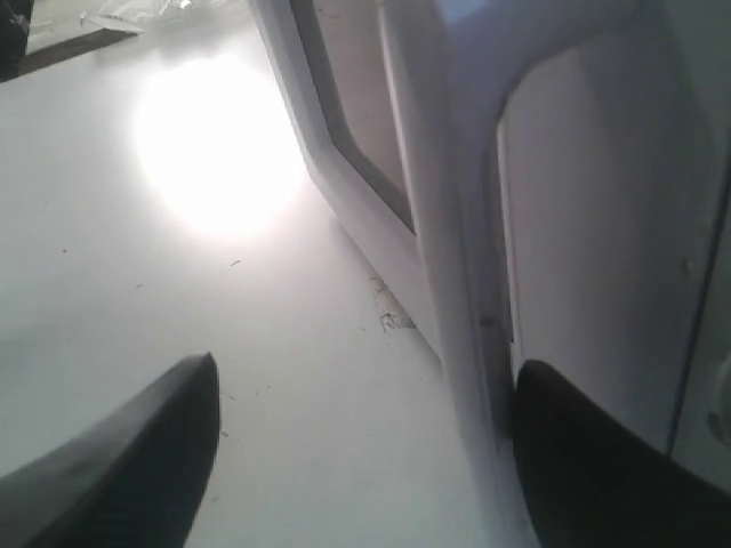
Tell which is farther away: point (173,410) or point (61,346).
Point (61,346).

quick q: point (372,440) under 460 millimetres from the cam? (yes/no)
Yes.

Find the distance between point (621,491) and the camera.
71 millimetres.

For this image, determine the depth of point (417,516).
244 millimetres.

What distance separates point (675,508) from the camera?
63 millimetres.

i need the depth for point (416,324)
317 millimetres.

